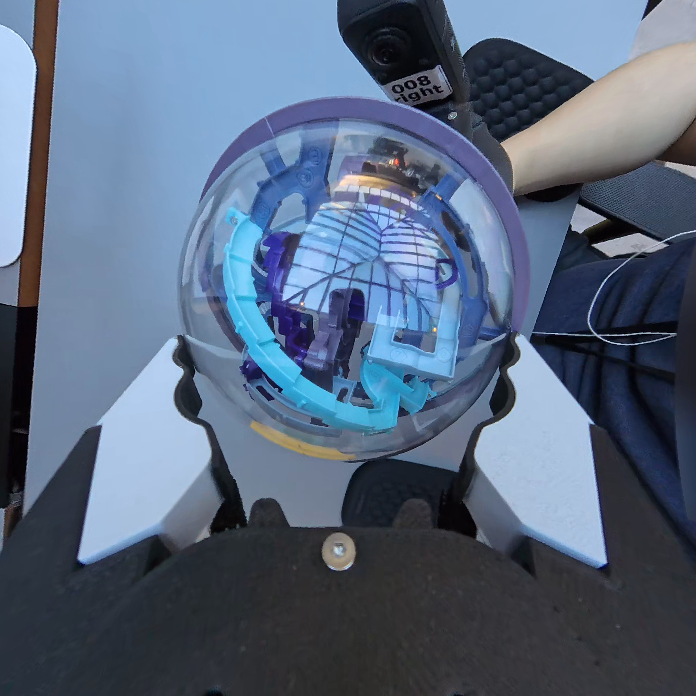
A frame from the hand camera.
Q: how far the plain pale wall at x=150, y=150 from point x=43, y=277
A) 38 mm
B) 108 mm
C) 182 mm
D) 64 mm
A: C) 182 mm
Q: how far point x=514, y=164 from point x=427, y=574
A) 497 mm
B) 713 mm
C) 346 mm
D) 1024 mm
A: C) 346 mm
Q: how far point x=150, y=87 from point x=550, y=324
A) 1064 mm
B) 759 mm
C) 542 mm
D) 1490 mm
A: C) 542 mm
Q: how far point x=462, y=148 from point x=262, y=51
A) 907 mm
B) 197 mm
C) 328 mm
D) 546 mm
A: C) 328 mm
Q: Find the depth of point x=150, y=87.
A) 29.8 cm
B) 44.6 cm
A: A) 29.8 cm
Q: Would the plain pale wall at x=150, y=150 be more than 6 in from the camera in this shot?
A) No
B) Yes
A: B) Yes
